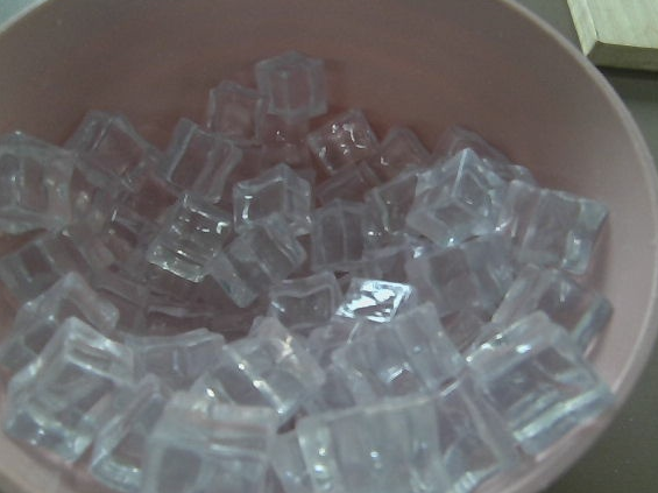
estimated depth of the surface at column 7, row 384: 0.143 meters.
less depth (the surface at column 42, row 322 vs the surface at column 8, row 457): The surface at column 8, row 457.
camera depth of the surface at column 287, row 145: 0.231 meters.
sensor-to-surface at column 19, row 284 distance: 0.170 meters.
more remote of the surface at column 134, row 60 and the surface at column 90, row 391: The surface at column 134, row 60.
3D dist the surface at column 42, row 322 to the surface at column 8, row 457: 0.044 meters.
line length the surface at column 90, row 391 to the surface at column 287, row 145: 0.129 meters.
